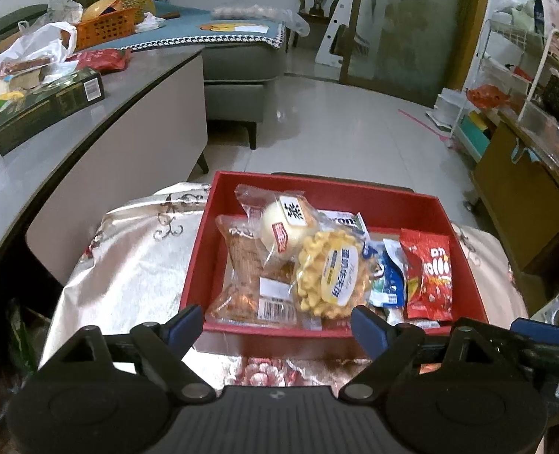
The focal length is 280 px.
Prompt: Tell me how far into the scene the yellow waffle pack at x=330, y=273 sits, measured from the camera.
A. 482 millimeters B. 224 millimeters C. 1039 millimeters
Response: B. 224 millimeters

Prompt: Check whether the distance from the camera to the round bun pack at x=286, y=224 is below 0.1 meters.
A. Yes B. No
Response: B. No

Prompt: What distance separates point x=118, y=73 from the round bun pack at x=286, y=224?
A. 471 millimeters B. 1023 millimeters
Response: A. 471 millimeters

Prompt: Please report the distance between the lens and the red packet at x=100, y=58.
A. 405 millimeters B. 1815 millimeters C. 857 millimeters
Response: A. 405 millimeters

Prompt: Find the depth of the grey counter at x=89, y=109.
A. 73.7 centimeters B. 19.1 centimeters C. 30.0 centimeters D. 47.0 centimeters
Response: C. 30.0 centimeters

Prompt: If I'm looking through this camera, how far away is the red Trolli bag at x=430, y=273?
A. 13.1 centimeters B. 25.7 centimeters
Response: B. 25.7 centimeters

